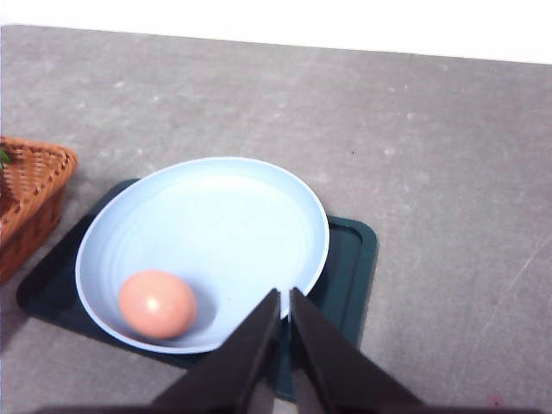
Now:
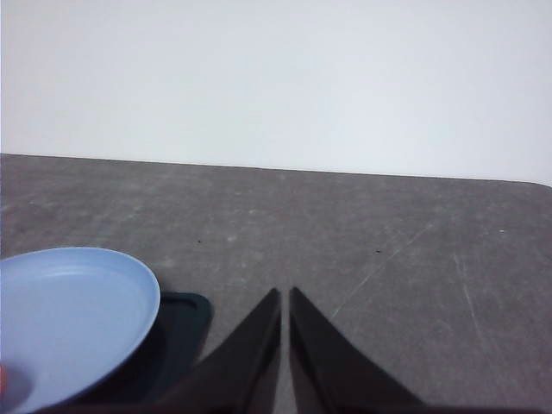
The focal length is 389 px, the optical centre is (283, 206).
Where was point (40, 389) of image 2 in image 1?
[222, 311]
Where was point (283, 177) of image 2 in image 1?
[446, 67]
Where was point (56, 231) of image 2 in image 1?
[207, 130]
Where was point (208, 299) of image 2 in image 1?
[371, 228]
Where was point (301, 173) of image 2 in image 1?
[469, 62]
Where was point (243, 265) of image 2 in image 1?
[406, 187]
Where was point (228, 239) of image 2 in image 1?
[386, 152]
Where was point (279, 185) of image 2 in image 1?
[441, 78]
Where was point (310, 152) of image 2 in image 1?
[486, 33]
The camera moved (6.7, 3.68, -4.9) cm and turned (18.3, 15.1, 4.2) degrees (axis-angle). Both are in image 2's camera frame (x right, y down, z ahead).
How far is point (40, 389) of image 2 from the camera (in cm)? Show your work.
Same point in image 1: (222, 311)
Lens distortion: small
Without the rotation = (222, 311) rotated by (-18.3, -15.1, -4.2) degrees = (104, 491)
Disparity in y = 491 - 389 = 102 px
Pixels from centre = 491 - 206 = 285 px
Depth = (focal length * move down - pixels from centre * move ahead) / disparity = (389 * 3.68 - 285 * (-4.9)) / 102 = (1431.52 - (-1396.5)) / 102 = 2828.02 / 102 = 27.7 cm
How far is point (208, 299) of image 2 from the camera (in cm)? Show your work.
Same point in image 1: (371, 228)
Lens distortion: small
Without the rotation = (371, 228) rotated by (-18.3, -15.1, -4.2) degrees = (275, 355)
Disparity in x = 275 - 208 = 67 px
Pixels from centre = 275 - 283 = -8 px
Depth = (focal length * move right - pixels from centre * move ahead) / disparity = (389 * 6.7 - (-8) * (-4.9)) / 67 = (2606.3 - 39.2) / 67 = 2567.1 / 67 = 38.3 cm
